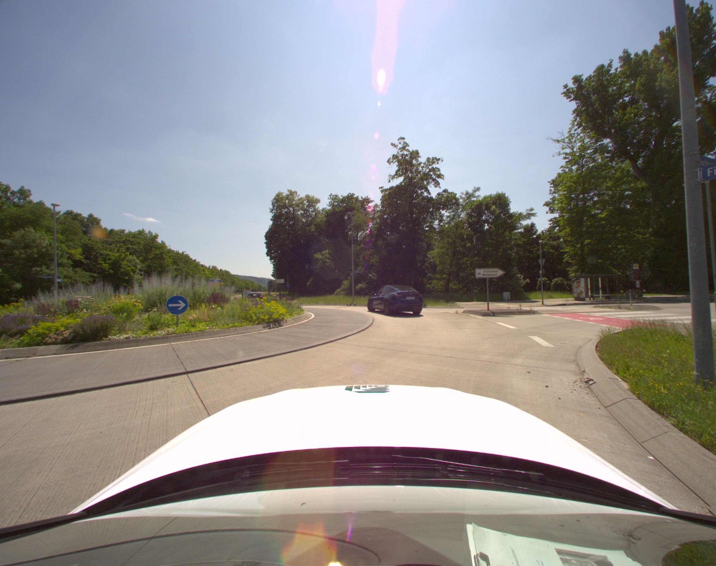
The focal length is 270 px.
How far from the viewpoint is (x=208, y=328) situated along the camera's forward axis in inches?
327

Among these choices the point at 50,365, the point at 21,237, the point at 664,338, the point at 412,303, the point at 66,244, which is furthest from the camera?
the point at 66,244

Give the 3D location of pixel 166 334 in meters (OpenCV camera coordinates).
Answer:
(-5.28, 1.39, 7.59)

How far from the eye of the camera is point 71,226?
42.6m

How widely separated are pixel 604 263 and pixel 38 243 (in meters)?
66.4

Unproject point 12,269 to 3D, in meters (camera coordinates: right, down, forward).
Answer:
(-39.76, -1.58, 31.99)

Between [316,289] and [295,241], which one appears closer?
[316,289]

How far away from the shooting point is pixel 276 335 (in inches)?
313

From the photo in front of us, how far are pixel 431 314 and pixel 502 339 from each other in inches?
260

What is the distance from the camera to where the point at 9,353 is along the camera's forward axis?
231 inches

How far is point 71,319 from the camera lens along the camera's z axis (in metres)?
8.20

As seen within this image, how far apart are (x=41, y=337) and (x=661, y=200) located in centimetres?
5105

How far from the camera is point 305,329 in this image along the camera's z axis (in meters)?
9.25

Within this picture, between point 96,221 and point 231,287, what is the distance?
54.6m

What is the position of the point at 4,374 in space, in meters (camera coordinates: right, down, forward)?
(-6.03, 1.54, 4.75)

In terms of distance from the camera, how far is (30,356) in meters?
5.92

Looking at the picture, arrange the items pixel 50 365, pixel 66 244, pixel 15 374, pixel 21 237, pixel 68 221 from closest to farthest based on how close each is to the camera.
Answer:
1. pixel 15 374
2. pixel 50 365
3. pixel 21 237
4. pixel 66 244
5. pixel 68 221

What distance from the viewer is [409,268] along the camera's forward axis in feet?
110

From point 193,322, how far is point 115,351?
7.93 ft

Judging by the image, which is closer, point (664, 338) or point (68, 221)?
point (664, 338)

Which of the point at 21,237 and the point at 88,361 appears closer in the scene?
the point at 88,361

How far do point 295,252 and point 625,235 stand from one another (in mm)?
49419

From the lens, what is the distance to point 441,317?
1289cm
